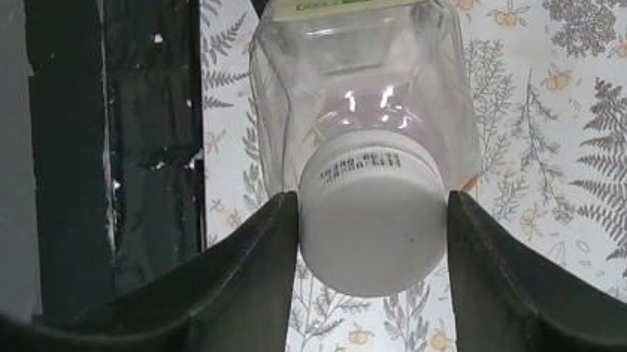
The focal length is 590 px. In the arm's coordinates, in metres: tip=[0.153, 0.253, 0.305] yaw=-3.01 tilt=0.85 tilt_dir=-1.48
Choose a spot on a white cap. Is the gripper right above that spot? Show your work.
White cap: pixel (370, 242)
Spot straight below the gripper: (372, 205)
Gap right in the picture ≈ 0.000 m
Gap up in the picture ≈ -0.009 m
Picture right, in the arm's axes = (cos(yaw), sin(yaw)) = (cos(-3.01), sin(-3.01)) = (-0.991, -0.131)
Picture up, in the arm's axes = (-sin(yaw), cos(yaw)) = (0.131, -0.991)
Move = gap right × picture right + gap up × picture up = 0.000 × (-0.991, -0.131) + (-0.009) × (0.131, -0.991) = (-0.001, 0.009) m
Target = tip + move = (0.153, 0.253) + (-0.001, 0.009) = (0.152, 0.262) m
Distance to move = √((-0.001)² + 0.009²) = 0.009 m
Lined up (within 0.02 m)? 0.009 < 0.02, so yes
